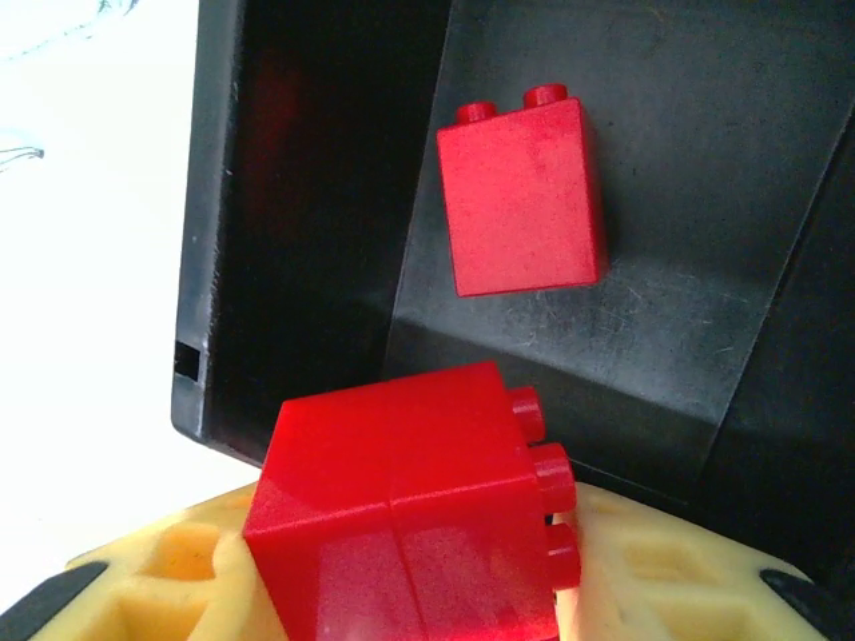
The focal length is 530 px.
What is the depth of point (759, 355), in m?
0.125
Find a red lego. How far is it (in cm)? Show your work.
Location: (521, 187)
Opposite edges: (511, 112), (533, 288)
Size in pixels = √((533 − 511)² + (288 − 112)²) = 177 px
True size ≈ 3.6 cm
Depth = focal length × true size / size in pixels = 530 × 3.6 / 177 = 10.8 cm
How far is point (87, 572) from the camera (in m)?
0.062
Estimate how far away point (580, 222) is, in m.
0.105
